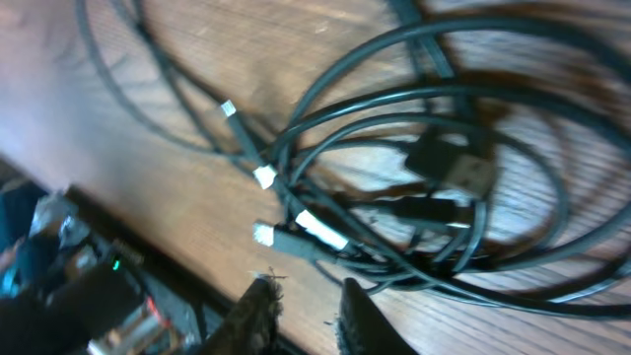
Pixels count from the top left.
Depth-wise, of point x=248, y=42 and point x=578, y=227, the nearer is point x=578, y=227.
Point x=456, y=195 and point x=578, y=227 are 4 centimeters apart.
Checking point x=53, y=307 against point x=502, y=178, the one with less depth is point x=502, y=178.
